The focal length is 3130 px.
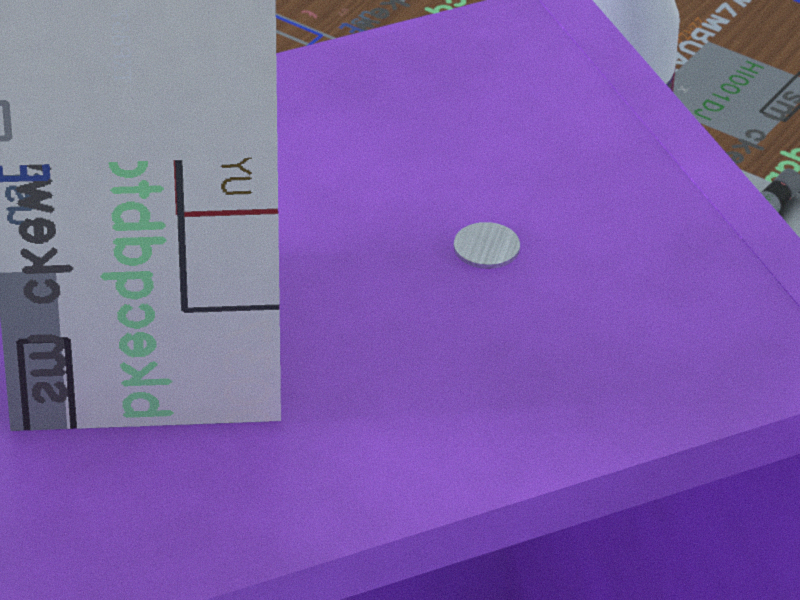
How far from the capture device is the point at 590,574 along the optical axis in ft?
3.558

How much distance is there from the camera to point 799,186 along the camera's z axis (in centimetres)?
143.7

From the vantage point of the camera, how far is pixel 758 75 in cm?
257.2

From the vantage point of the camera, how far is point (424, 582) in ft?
3.766

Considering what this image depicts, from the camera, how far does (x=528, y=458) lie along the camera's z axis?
83.2cm

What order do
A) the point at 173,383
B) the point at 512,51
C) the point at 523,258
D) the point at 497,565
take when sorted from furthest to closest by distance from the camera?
the point at 497,565 → the point at 512,51 → the point at 523,258 → the point at 173,383

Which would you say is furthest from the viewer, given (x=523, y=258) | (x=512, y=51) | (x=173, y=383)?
(x=512, y=51)

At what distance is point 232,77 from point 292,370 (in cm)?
11.8

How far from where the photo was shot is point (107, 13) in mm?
751

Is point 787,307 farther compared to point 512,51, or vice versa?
point 512,51

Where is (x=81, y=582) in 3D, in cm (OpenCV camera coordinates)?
(-8.1, 7.2, 79.5)

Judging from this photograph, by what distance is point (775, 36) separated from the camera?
2.614m

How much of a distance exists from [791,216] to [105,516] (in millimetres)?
676

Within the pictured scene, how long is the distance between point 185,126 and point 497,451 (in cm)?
12.9

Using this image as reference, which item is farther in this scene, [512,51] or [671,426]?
[512,51]

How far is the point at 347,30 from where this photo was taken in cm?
261.2

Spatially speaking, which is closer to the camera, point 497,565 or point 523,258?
point 523,258

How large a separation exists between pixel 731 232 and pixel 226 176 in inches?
7.27

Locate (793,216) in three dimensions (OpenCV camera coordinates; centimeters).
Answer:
(18.0, -3.8, 143.2)

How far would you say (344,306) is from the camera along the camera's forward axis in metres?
0.879

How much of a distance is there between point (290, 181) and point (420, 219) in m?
0.042

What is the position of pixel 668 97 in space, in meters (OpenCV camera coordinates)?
(0.082, -0.062, 0.955)

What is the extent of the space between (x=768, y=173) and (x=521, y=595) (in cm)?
135.7
